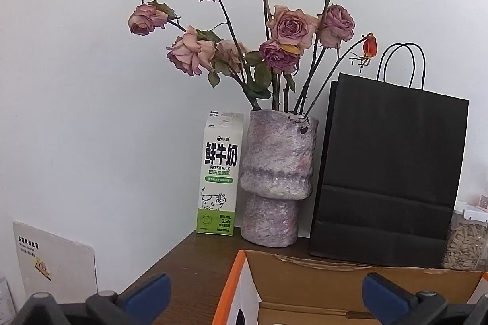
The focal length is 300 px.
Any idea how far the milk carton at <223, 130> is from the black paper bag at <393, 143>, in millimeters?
About 304 millimeters
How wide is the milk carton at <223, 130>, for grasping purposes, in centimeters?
About 6.9 centimeters
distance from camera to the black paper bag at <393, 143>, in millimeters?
About 485 millimeters
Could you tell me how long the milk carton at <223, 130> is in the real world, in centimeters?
About 23.3 centimeters
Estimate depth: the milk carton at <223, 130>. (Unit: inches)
About 21.1 inches
